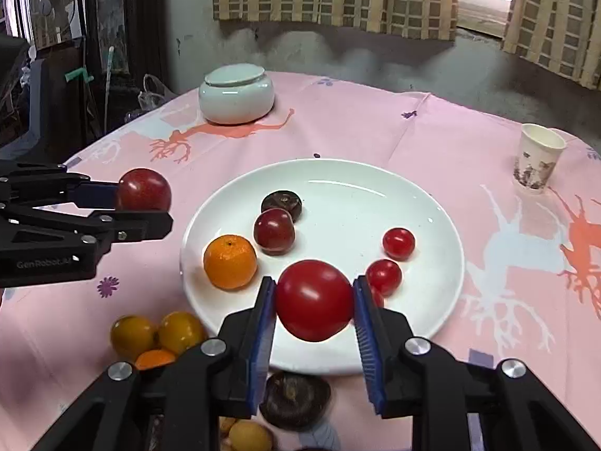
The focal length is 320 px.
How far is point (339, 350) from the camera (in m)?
0.23
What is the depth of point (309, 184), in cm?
37.6
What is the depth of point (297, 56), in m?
1.16
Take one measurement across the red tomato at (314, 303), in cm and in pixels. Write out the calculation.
True size ≈ 3.1 cm
Edges: (314, 259), (314, 342)
Size in pixels = 342 - 259 = 83 px
